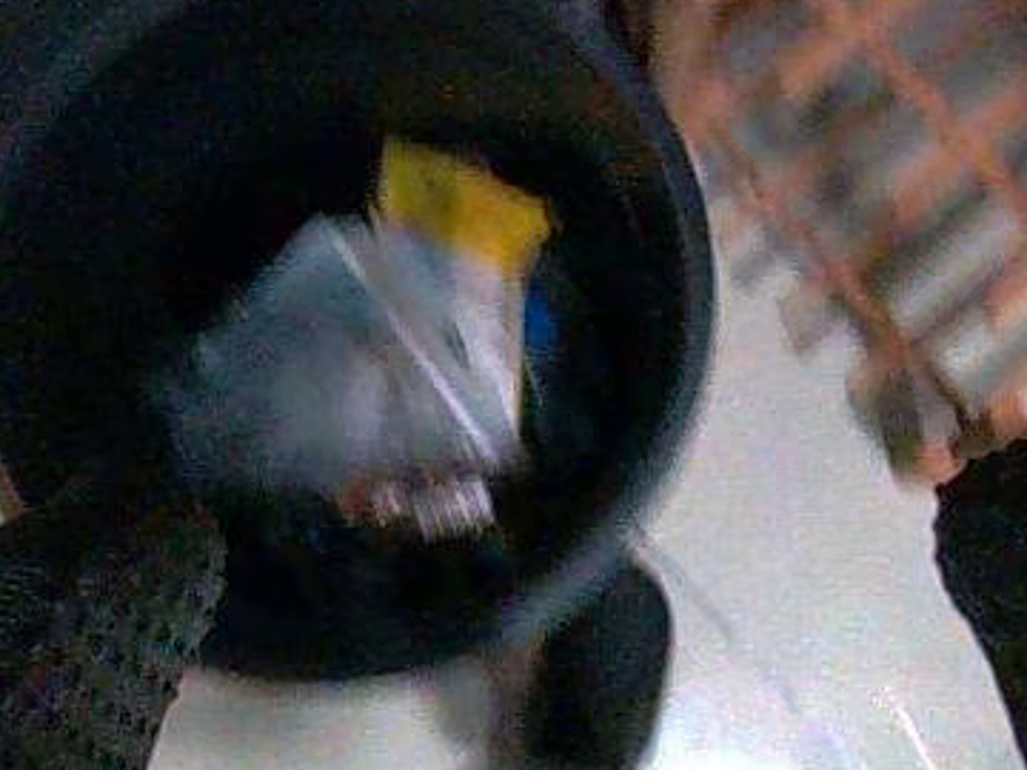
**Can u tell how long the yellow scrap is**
Roughly 71 millimetres.

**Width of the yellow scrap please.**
Roughly 33 millimetres.

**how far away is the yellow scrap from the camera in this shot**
Roughly 461 millimetres.

